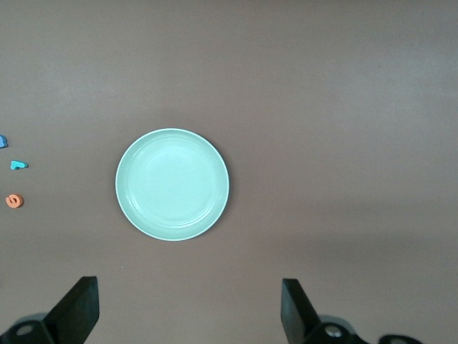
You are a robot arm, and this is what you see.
<question>Estimate the green plate's real width, not how big it looks in the image. In centimetres, please.</question>
<answer>Somewhere near 19.9 centimetres.</answer>
<question>Looking at this photo, what's the depth of the green plate, in centimetres?</question>
<answer>Approximately 56.5 centimetres.</answer>
